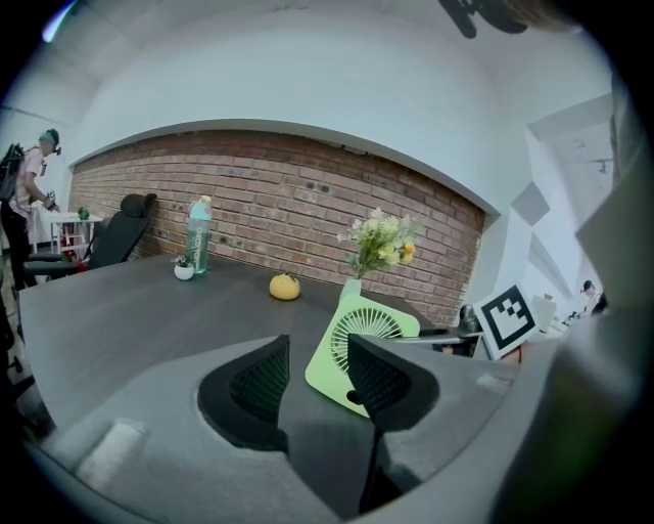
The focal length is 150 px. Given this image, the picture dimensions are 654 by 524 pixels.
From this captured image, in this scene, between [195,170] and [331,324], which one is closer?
[331,324]

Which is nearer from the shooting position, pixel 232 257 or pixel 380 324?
pixel 380 324

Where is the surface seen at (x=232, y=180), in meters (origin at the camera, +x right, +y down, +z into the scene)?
(-0.484, -0.412, 0.678)

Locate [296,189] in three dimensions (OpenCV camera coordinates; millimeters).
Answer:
(-141, -340, 704)

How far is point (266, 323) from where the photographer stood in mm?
338

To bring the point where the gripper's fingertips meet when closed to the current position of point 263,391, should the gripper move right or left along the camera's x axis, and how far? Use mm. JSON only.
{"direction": "left", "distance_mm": 45}

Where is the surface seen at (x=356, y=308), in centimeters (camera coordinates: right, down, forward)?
(5.0, 8.1, 24.6)

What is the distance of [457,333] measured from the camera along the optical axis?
0.510 feet

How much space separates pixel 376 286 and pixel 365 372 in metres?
0.75

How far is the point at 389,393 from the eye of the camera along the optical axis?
0.212ft

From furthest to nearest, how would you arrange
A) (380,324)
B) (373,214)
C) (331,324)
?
(373,214) → (331,324) → (380,324)

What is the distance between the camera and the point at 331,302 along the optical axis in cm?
55.5

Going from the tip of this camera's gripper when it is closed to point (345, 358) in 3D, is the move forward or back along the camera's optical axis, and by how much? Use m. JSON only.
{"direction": "forward", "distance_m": 0.101}

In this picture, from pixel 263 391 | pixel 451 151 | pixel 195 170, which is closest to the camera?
pixel 263 391

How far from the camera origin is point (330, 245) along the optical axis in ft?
2.48

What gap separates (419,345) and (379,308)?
84 millimetres

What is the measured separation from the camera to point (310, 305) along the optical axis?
1.614 ft

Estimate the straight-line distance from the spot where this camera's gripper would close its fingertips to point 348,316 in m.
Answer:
0.14

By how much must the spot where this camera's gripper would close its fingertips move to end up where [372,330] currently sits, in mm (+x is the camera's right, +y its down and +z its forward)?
(64, 55, 112)

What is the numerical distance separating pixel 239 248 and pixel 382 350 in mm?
817

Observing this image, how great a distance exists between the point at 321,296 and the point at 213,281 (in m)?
0.39

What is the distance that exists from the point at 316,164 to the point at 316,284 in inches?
23.00

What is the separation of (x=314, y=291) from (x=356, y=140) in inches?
26.88

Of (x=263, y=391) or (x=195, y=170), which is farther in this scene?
(x=195, y=170)

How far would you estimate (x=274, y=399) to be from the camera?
82 mm

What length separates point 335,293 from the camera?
661 mm

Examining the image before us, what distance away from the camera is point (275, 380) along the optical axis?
0.280 ft
